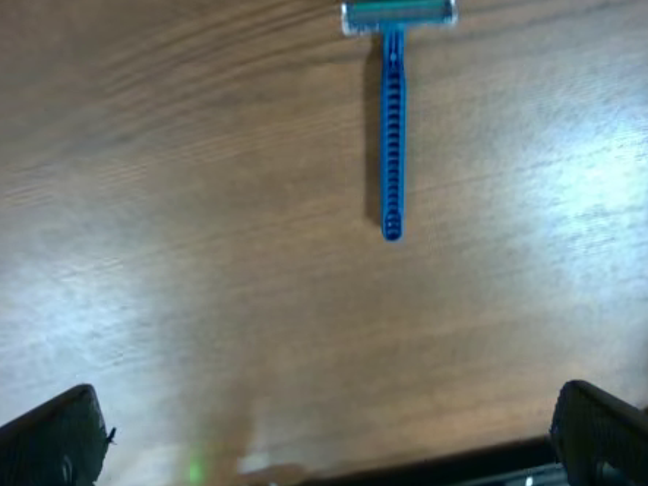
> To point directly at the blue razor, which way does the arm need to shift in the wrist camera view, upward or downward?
up
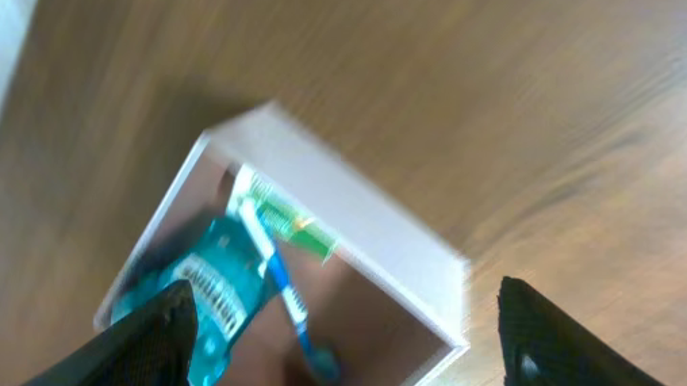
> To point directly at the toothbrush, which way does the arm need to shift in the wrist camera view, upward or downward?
down
